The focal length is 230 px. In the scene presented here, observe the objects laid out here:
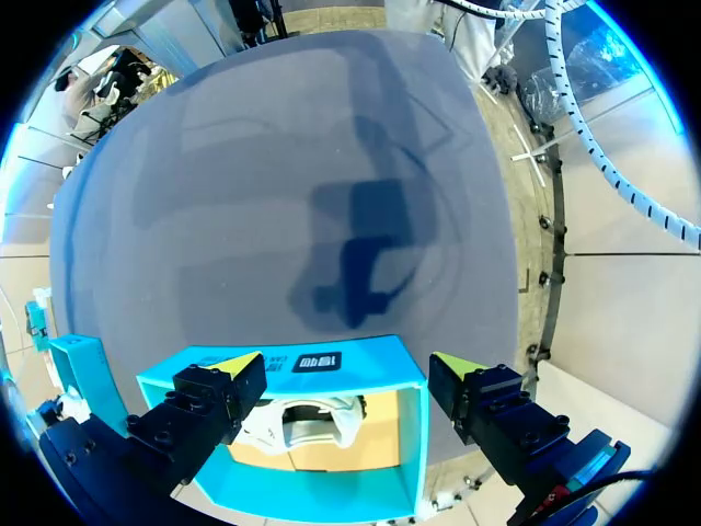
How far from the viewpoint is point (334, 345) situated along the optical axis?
0.313m

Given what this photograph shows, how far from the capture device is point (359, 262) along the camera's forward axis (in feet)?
1.074

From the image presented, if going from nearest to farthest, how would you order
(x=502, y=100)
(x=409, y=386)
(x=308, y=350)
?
(x=409, y=386) → (x=308, y=350) → (x=502, y=100)

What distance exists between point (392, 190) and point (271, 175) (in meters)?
0.187

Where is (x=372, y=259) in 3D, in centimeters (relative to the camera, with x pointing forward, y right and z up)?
(32.7, 3.4, 1.3)

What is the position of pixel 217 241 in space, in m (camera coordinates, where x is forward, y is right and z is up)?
(0.327, -0.210, 0.043)

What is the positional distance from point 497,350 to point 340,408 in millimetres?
292

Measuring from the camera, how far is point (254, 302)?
1.077 ft

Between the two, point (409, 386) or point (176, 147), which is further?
point (176, 147)

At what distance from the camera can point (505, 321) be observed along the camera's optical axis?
330mm

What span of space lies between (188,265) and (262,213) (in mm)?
162

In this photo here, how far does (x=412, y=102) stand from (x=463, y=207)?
209 mm

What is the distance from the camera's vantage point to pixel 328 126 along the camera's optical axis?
0.323m

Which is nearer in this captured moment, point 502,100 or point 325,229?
point 325,229

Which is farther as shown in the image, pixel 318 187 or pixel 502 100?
pixel 502 100

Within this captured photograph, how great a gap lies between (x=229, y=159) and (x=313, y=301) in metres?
0.278

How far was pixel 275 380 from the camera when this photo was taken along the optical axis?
0.711 ft

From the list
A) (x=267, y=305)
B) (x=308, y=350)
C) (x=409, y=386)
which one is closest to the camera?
(x=409, y=386)

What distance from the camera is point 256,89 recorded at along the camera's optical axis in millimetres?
320

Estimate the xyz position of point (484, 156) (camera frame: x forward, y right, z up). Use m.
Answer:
(0.324, 0.241, 0.199)

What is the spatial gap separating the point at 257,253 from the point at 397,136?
0.936ft

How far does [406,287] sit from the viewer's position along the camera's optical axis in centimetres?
32.8

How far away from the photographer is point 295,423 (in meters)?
0.270
